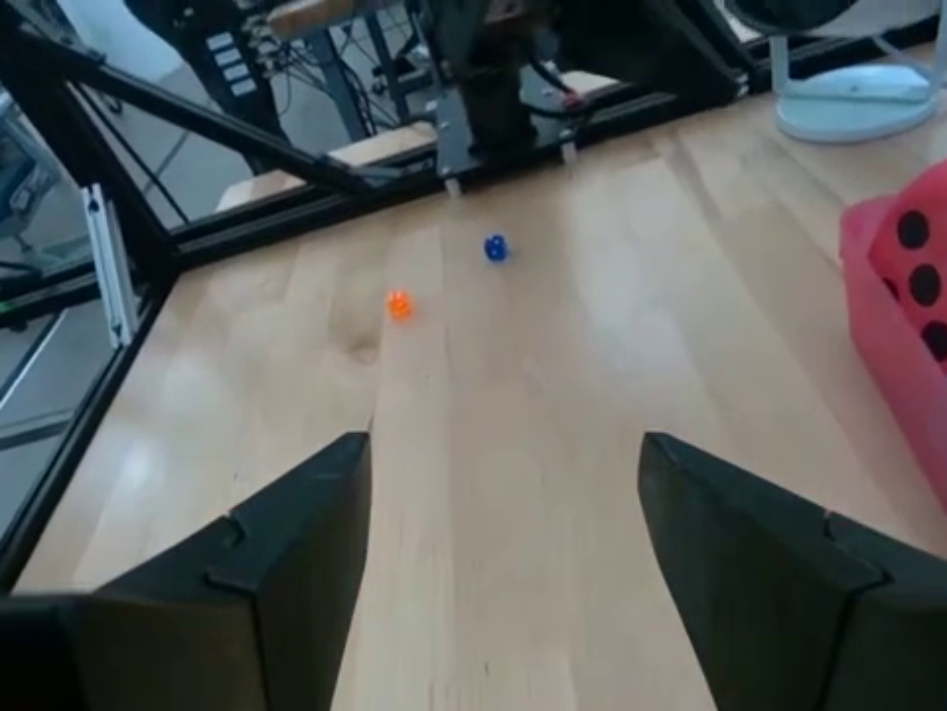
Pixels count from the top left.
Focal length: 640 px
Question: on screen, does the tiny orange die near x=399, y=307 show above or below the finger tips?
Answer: In the picture, the tiny orange die near x=399, y=307 is above the finger tips.

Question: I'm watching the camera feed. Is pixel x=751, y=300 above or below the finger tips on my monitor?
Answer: In the frame, pixel x=751, y=300 is above the finger tips.

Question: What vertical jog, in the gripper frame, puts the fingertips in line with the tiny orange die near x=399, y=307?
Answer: For the arm to point straight at the tiny orange die near x=399, y=307, its up/down shift in the gripper's own frame is 0.078 m down.

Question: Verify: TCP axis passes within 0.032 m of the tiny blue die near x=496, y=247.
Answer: no

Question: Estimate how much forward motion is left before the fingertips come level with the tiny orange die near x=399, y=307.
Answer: To be level with the tiny orange die near x=399, y=307, the gripper must still advance 0.349 m.

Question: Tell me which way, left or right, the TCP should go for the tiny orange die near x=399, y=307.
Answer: For alignment with the tiny orange die near x=399, y=307, the direction of travel is left.

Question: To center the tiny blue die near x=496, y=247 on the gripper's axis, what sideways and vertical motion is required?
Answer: The alignment correction needed for the tiny blue die near x=496, y=247 in the gripper's own frame is 0.020 m right and 0.040 m down.

